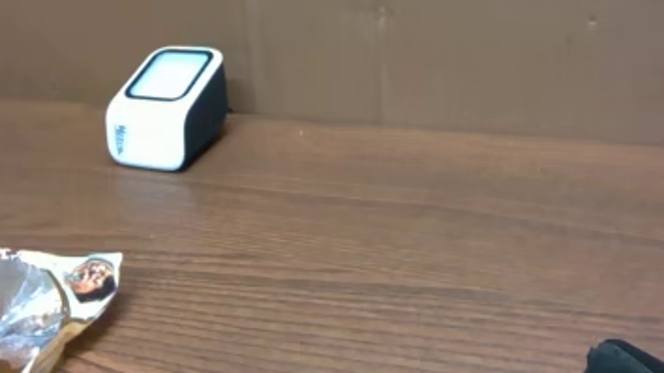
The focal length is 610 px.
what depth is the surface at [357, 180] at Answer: Around 549 mm
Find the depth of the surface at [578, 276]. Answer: Around 419 mm
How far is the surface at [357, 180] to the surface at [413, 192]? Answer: Around 53 mm
